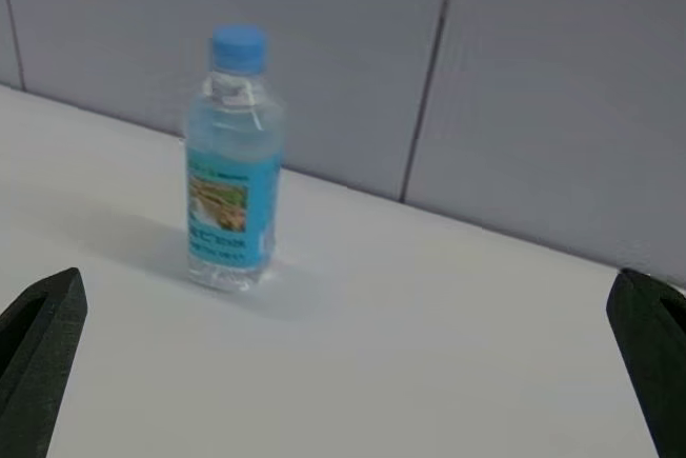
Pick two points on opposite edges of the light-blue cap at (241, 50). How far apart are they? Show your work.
Actual span: about 3.1 cm
Endpoints: (210, 50), (266, 50)
Apparent span = 266 - 210 = 56 px
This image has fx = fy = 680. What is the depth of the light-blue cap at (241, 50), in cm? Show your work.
Depth = focal length * actual span / apparent span = 680 * 3.1 / 56 = 37.6 cm
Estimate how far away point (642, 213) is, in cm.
50.1
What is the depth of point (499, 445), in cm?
39.7
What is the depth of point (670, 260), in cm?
51.5
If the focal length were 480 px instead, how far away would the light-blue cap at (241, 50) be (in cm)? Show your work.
Depth = focal length * actual span / apparent span = 480 * 3.1 / 56 = 26.6 cm
